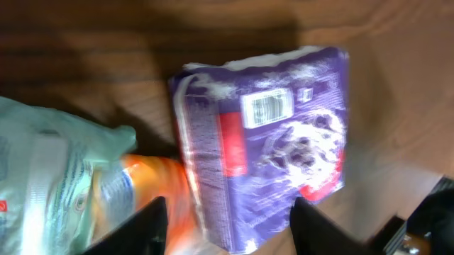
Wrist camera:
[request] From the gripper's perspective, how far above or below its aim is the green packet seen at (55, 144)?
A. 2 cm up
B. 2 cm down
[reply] A. 2 cm up
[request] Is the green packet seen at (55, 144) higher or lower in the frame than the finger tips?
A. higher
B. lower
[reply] A. higher
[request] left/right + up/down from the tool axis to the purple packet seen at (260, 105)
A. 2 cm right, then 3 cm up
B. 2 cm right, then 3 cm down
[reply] A. 2 cm right, then 3 cm up
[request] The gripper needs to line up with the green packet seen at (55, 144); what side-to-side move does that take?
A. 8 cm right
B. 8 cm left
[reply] B. 8 cm left
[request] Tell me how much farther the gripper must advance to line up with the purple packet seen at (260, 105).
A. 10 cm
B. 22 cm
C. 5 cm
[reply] C. 5 cm
